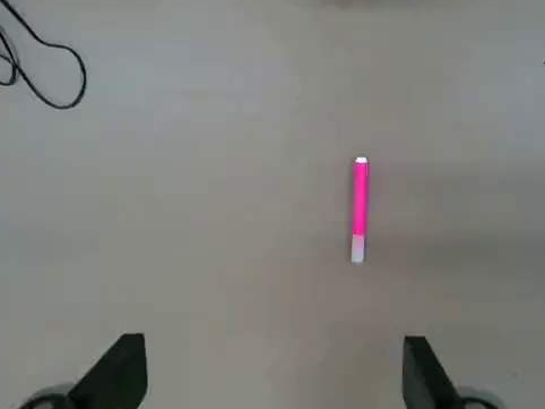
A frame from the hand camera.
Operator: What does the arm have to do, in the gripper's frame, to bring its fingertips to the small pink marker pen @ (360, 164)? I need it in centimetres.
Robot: 7.4 cm right, 4.5 cm up and 38.7 cm forward in the gripper frame.
